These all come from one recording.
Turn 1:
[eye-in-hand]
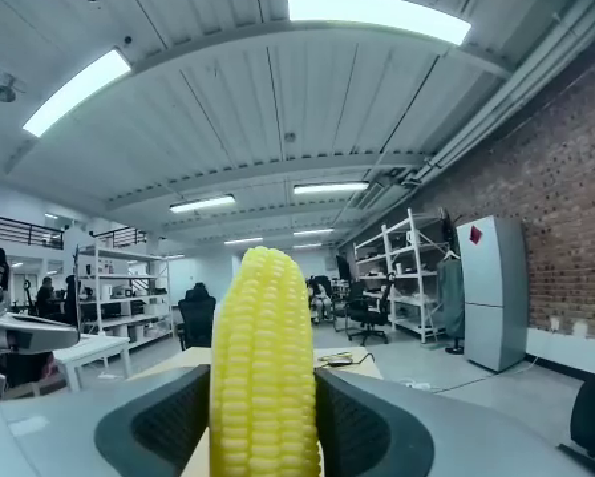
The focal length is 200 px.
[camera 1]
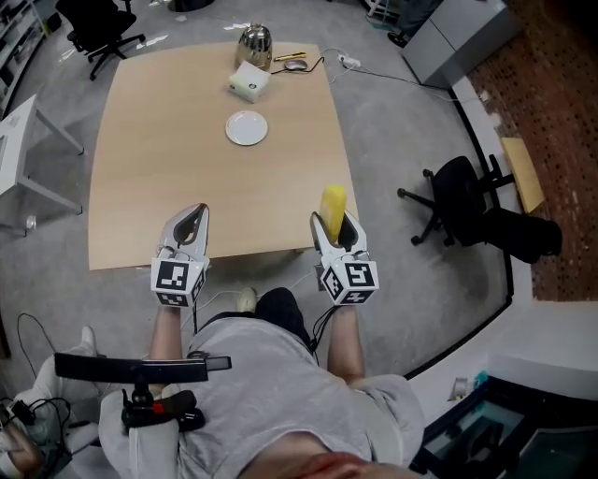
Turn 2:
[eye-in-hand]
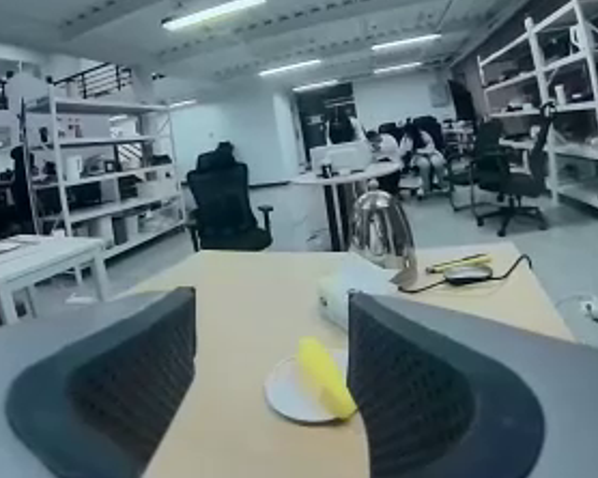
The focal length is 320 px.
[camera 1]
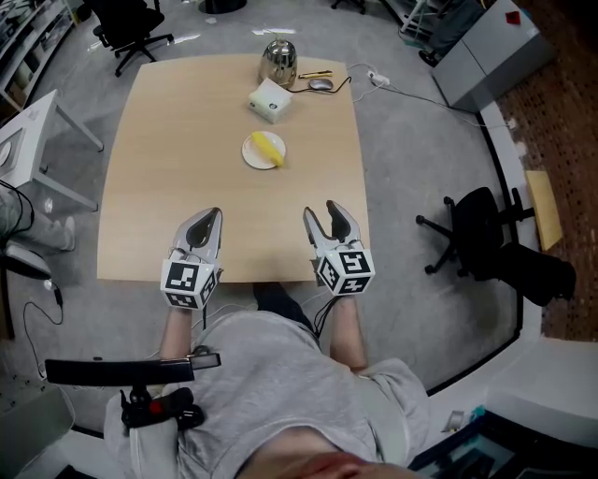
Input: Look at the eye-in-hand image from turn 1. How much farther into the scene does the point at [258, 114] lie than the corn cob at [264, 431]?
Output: 1.95m.
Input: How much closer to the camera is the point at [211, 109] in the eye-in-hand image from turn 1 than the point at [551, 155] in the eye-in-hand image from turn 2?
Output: 1.10m.
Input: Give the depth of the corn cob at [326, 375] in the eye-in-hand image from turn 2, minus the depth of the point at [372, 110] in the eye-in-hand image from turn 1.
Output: -1.66m.
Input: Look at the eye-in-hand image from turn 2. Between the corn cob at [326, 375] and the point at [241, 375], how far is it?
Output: 0.16m.
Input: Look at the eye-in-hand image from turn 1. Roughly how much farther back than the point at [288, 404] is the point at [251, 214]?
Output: 4.56m.
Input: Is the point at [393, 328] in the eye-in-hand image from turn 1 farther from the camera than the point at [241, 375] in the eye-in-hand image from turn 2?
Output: Yes.
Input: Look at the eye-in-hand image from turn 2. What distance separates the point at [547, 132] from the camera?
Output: 2.34m.
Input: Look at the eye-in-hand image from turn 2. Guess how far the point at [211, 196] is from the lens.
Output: 2.53m.
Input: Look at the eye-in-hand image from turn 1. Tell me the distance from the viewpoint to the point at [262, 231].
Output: 5.29m.
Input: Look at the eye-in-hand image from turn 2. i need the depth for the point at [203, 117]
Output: 5.04m.
